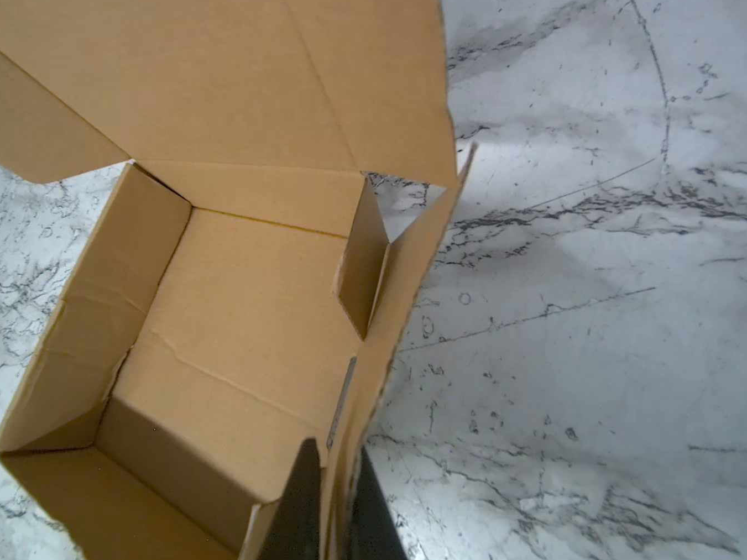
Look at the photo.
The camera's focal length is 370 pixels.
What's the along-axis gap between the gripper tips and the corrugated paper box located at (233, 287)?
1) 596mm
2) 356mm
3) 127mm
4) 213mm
3
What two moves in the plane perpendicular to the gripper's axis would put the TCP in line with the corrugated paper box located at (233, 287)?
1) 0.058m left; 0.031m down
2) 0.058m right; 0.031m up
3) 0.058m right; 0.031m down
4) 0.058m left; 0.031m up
1
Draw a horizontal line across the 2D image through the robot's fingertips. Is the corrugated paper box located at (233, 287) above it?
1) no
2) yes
2
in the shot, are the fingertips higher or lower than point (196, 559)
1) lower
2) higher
2
